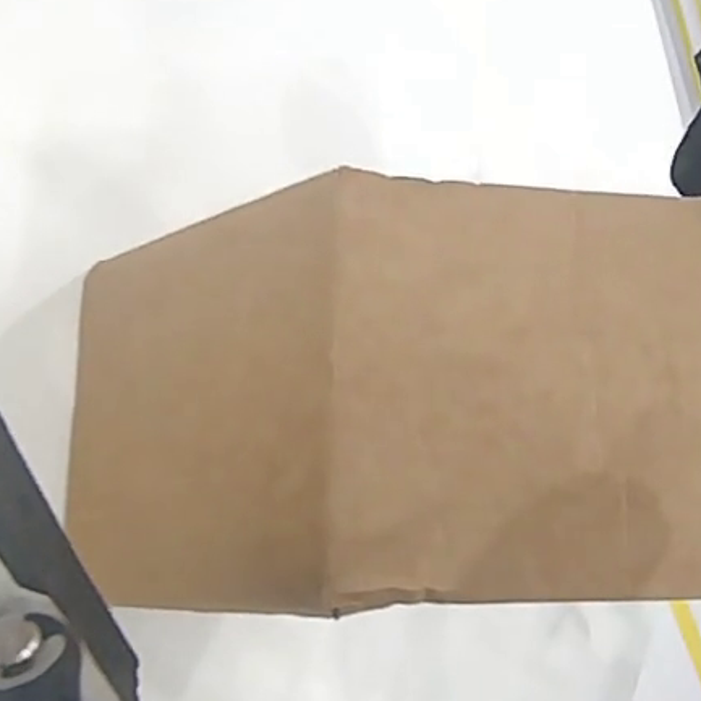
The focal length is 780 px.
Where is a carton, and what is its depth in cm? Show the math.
Position in the image: (392, 368)
Edge pixels: (395, 178), (414, 604)
Span in pixels = √((414 - 395)² + (604 - 178)²) = 426 px
True span ≈ 7.7 cm
Distance from the camera = focal length · true span / span in pixels = 780 · 7.7 / 426 = 14.1 cm
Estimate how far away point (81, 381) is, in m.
0.180
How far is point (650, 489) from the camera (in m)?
0.142
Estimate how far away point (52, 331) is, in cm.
17.8
